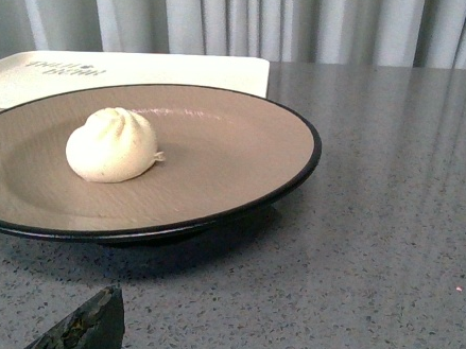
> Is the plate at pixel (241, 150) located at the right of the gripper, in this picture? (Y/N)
N
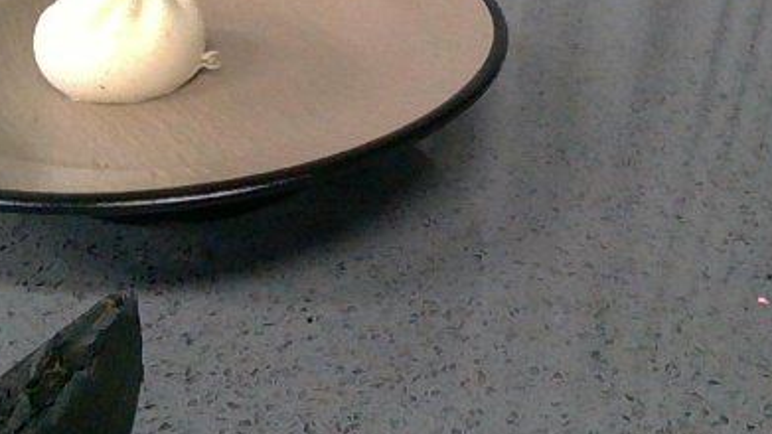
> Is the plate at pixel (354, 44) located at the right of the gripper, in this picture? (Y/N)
N
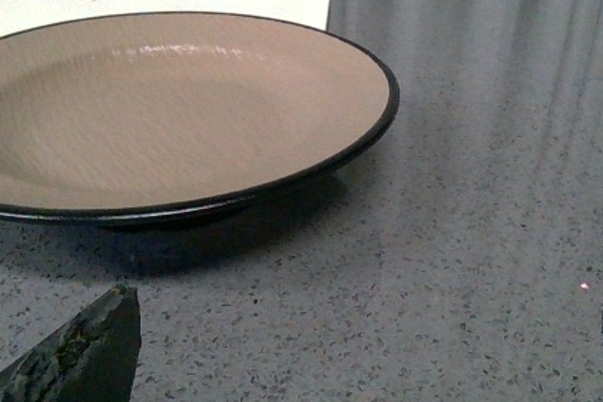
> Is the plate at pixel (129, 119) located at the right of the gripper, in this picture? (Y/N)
N
